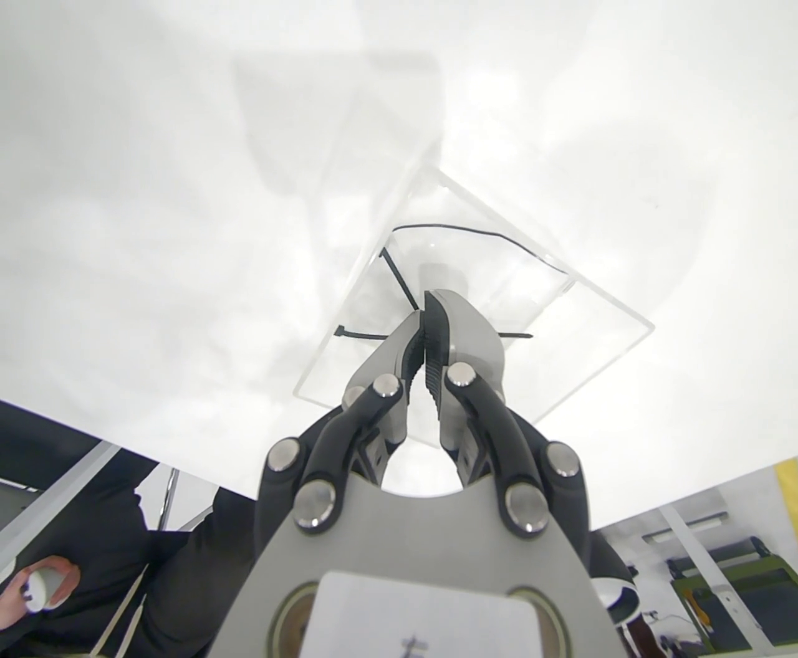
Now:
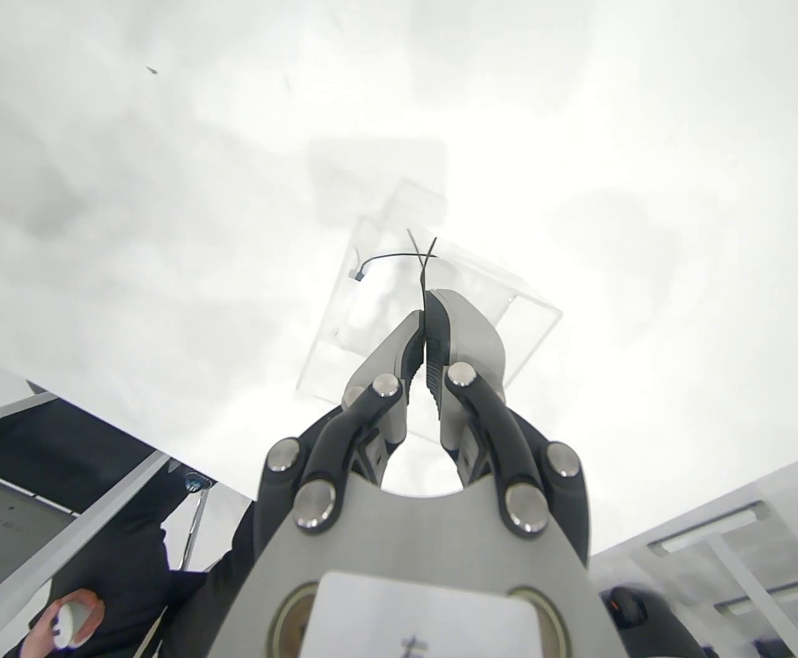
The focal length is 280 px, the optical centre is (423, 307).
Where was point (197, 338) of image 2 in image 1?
[159, 327]
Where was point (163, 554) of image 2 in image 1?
[140, 517]
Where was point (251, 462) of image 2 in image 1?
[235, 458]
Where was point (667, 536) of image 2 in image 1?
hidden
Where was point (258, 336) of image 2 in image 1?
[240, 327]
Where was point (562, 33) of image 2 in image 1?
out of view
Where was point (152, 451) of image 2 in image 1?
hidden
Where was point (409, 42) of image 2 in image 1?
out of view
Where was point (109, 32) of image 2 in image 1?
out of view
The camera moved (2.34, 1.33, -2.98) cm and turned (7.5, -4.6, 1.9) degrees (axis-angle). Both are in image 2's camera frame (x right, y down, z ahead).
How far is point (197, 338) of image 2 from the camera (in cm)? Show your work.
Match in image 1: (159, 327)
Lens distortion: small
With the camera's turn undone = (159, 327) rotated by (-7.5, 4.6, -1.9) degrees = (195, 370)
Disparity in y = 370 − 338 = 32 px
Pixels from centre = 370 − 307 = 63 px
Depth = (focal length × move down − pixels from centre × move ahead) ÷ disparity = (280 × 1.33 − 63 × (-2.98)) ÷ 32 = (372.4 − (-187.74)) ÷ 32 = 560.14 ÷ 32 = 17.5 cm
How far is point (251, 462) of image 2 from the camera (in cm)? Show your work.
Match in image 1: (235, 458)
Lens distortion: small
With the camera's turn undone = (235, 458) rotated by (-7.5, 4.6, -1.9) degrees = (258, 506)
Disparity in y = 506 − 462 = 44 px
Pixels from centre = 506 − 307 = 199 px
Depth = (focal length × move down − pixels from centre × move ahead) ÷ disparity = (280 × 1.33 − 199 × (-2.98)) ÷ 44 = (372.4 − (-593.02)) ÷ 44 = 965.42 ÷ 44 = 21.9 cm
